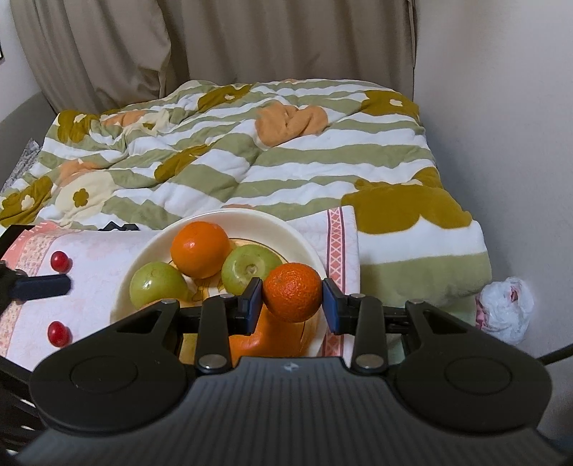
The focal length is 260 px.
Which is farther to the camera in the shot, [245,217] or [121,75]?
[121,75]

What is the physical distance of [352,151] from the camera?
2.151 feet

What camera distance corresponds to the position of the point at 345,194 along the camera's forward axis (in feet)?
1.582

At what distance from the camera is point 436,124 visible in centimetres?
84.6

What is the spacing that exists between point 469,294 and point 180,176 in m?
0.639

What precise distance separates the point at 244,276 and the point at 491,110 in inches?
27.33

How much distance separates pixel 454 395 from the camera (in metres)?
0.039

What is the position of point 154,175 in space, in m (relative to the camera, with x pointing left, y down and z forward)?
(0.389, -0.130, 0.691)

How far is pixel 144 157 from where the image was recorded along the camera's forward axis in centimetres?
75.8

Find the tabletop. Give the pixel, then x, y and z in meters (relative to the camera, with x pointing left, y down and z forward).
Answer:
[97, 272], at (0.247, 0.067, 0.272)

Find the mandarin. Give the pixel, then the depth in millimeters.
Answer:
[293,292], 128 millimeters

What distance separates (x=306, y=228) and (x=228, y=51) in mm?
1204

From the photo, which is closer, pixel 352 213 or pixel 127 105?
pixel 352 213

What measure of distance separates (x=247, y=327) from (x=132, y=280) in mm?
164

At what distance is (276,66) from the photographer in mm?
1147

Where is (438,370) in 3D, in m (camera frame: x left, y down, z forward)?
(-0.035, 0.035, 0.048)

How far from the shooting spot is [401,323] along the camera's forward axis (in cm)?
8.7

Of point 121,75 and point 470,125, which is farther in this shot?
point 121,75

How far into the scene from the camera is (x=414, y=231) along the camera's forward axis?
366 mm
